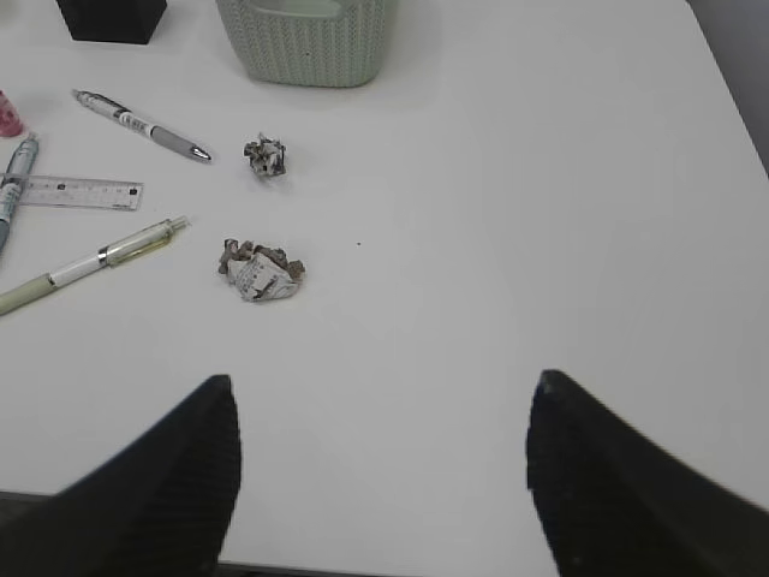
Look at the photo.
<question>How far in front of the end effector tip, along its axis, is the pen holder @ [305, 42] (cm)?</question>
<answer>41.1cm</answer>
<question>what sideways move puts the gripper in line with the pen holder @ [305, 42] (cm)?</question>
<answer>left 5.3cm</answer>
<question>Vertically, in the tool's frame, how far is it from the tool tip's line to the pen holder @ [305, 42] (cm)?</question>
<answer>up 3.9cm</answer>
